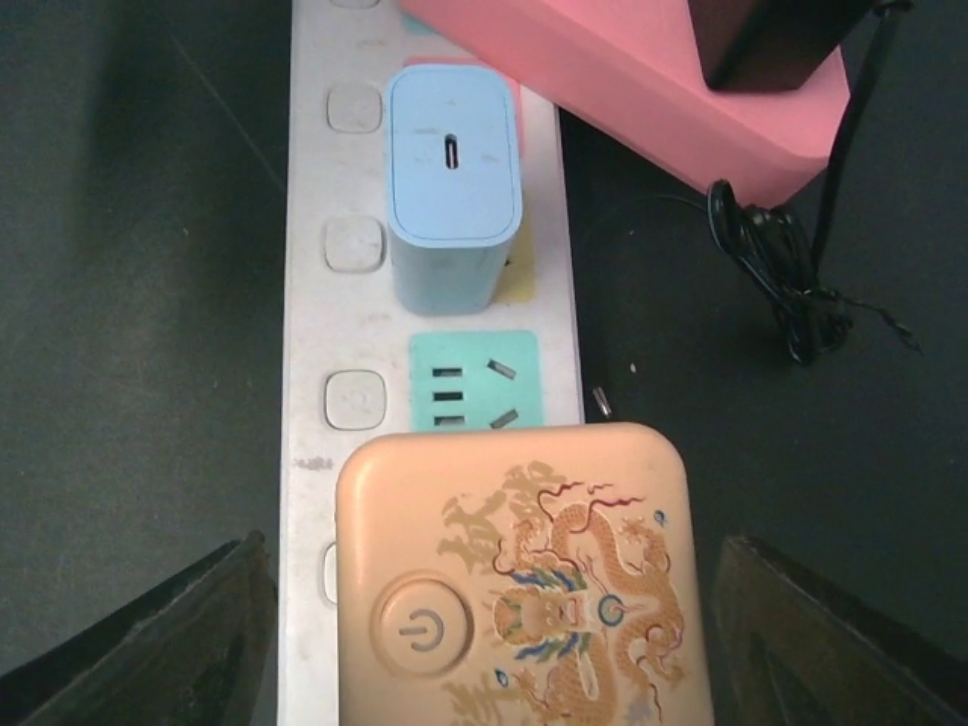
The remaining forward travel before the fingers are even with the pink box @ (616, 61) is 0.090 metres.
Along its own axes, the gripper should go toward the pink box @ (616, 61) by 0.029 metres to the right and 0.076 metres up.
The up/down move of the end effector in its own frame that lines it up with the pale blue charger is 0.050 metres up.
